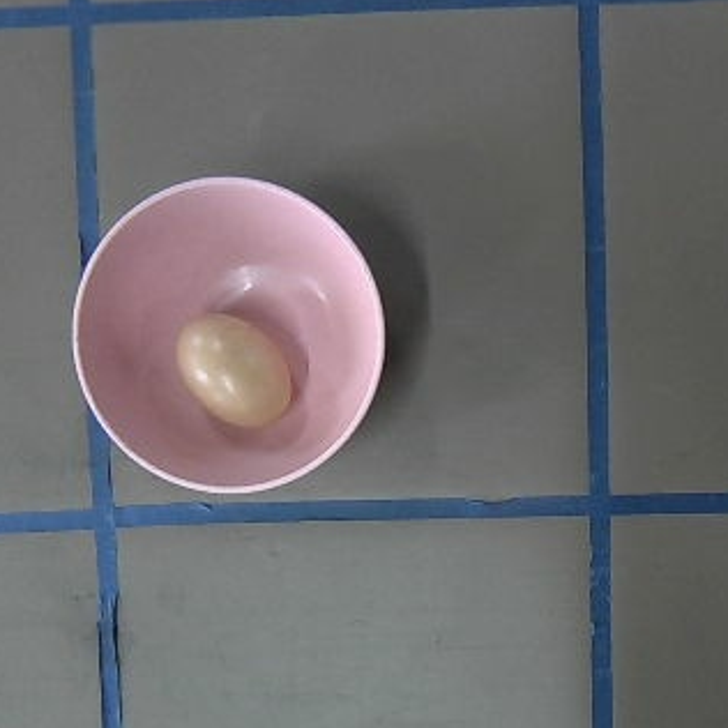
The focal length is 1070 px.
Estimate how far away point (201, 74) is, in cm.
50.3
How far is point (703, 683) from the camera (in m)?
0.513
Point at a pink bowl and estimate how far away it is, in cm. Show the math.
Pixel: (146, 383)
Edge pixels: (116, 224), (339, 447)
Apparent size = sqrt((339 - 116)^2 + (447 - 224)^2) = 315 px
Actual size ≈ 13.4 cm
Distance from the camera = focal length * actual size / apparent size = 1070 * 13.4 / 315 = 45.5 cm
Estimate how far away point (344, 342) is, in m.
0.492
